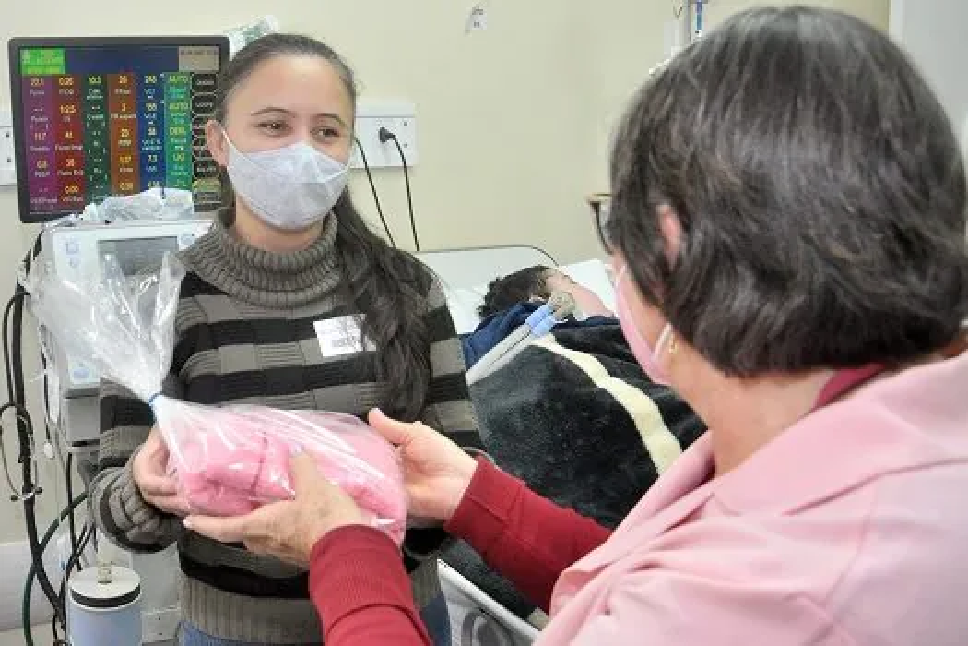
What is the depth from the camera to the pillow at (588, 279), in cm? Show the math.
Opposite edges: (559, 266), (615, 310)
Real span parallel to the image plane ≈ 20.3 cm
Span in the image = √((615 - 559)² + (310 - 266)²) = 71 px
Focal length ≈ 1030 px
Distance = focal length · real span / span in the image = 1030 · 20.3 / 71 = 294.5 cm
